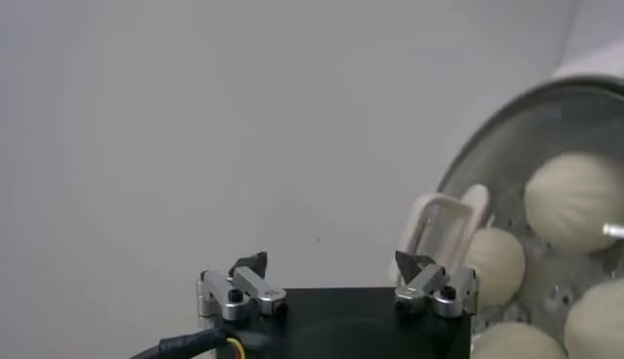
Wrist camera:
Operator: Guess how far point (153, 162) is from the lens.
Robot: About 56.5 cm.
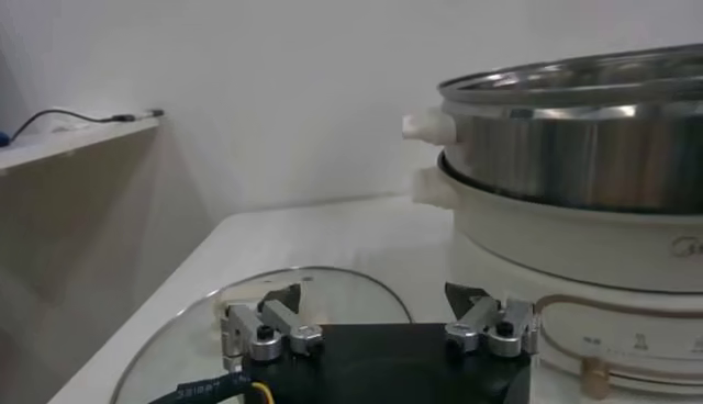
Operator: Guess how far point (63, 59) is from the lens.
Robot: About 68.1 cm.
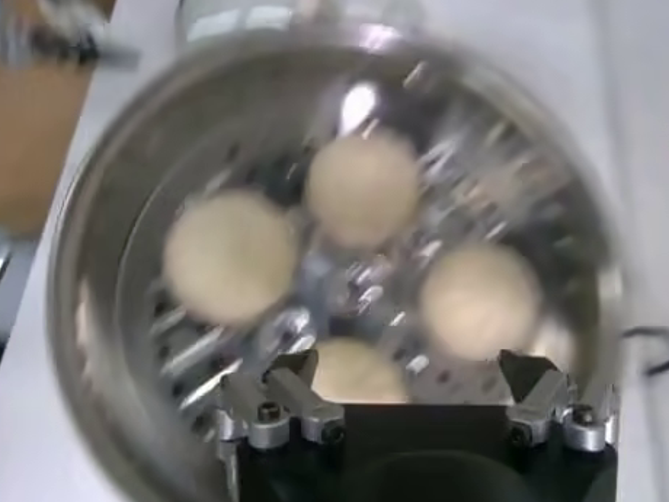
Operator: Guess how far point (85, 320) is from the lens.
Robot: About 24.8 cm.
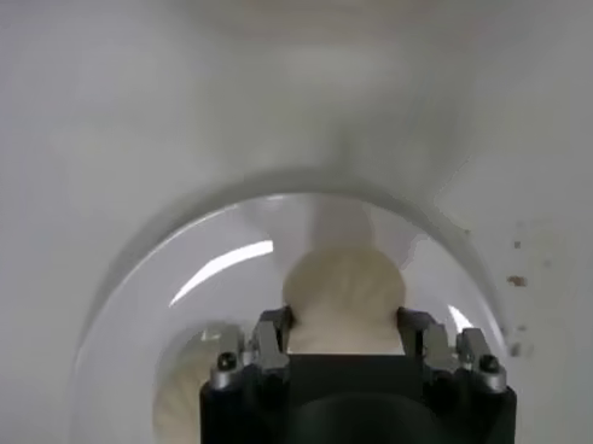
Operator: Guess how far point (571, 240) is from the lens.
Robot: About 31.6 cm.
